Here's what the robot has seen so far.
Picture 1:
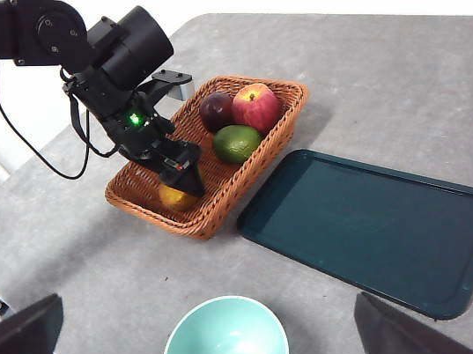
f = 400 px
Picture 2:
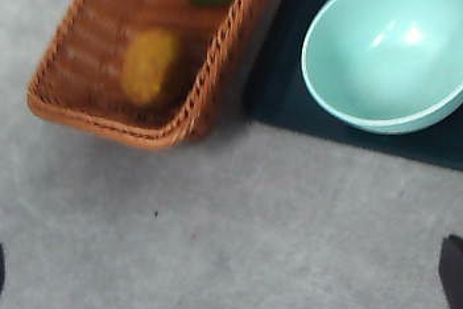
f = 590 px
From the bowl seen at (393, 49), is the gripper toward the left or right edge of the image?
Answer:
Left
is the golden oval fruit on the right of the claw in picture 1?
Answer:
No
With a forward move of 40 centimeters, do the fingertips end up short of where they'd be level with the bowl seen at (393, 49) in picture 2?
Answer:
No
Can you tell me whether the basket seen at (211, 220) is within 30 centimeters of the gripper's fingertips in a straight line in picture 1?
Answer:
No
